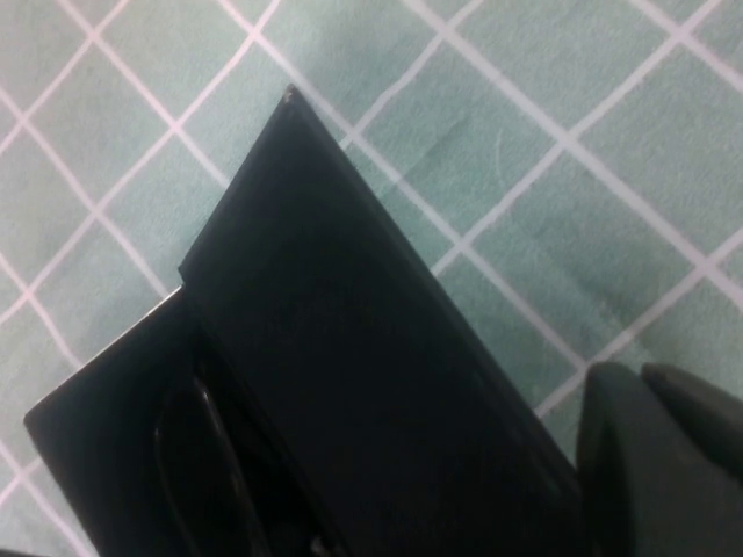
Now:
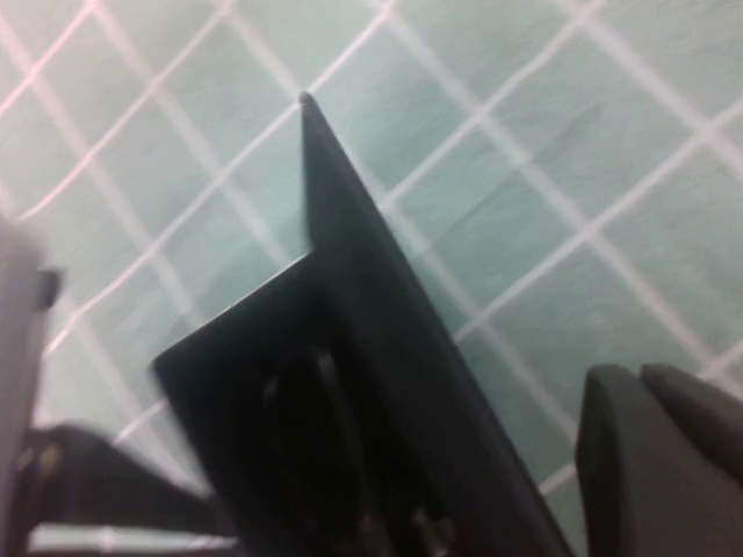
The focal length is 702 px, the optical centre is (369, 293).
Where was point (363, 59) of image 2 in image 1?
[236, 83]
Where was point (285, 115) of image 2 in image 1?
[160, 143]
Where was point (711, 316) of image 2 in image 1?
[586, 319]
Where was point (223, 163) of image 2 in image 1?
[100, 195]
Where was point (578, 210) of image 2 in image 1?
[455, 223]
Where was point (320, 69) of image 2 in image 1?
[194, 94]
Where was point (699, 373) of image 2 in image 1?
[579, 376]
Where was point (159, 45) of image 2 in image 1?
[28, 78]
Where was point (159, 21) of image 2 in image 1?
[27, 53]
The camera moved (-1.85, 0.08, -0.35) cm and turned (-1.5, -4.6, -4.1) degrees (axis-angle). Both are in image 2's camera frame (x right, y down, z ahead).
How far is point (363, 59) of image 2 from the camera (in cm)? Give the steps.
Same point in image 1: (236, 83)
Lens distortion: small
With the camera's turn undone = (236, 83) rotated by (1.5, 4.6, 4.1) degrees = (309, 58)
Shift in x = 309 - 363 = -54 px
Pixels from centre = 309 - 369 = -60 px
Depth = (focal length * move right - pixels from centre * move ahead) / shift = (702 * (-1.85) - (-60) * (-0.35)) / (-54) = (-1298.7 - 21) / (-54) = -1319.7 / (-54) = 24.4 cm
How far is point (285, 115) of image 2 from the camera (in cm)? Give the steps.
Same point in image 1: (160, 143)
Lens distortion: small
With the camera's turn undone = (160, 143) rotated by (1.5, 4.6, 4.1) degrees = (231, 114)
Shift in x = 231 - 285 = -54 px
Pixels from centre = 231 - 369 = -138 px
Depth = (focal length * move right - pixels from centre * move ahead) / shift = (702 * (-1.85) - (-138) * (-0.35)) / (-54) = (-1298.7 - 48.3) / (-54) = -1347 / (-54) = 24.9 cm
